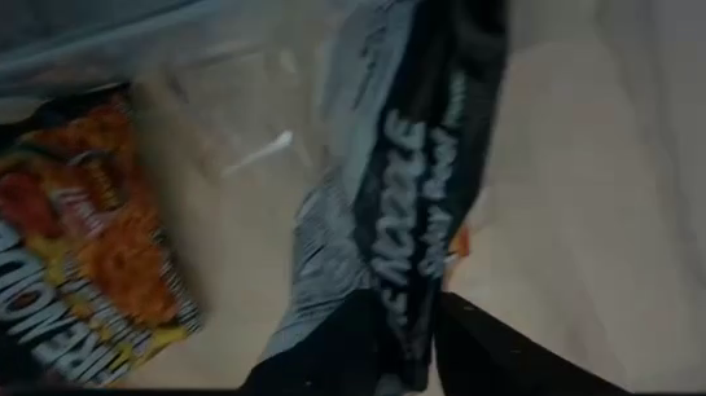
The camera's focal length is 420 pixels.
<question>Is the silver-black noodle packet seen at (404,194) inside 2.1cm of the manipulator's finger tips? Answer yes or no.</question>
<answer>No.</answer>
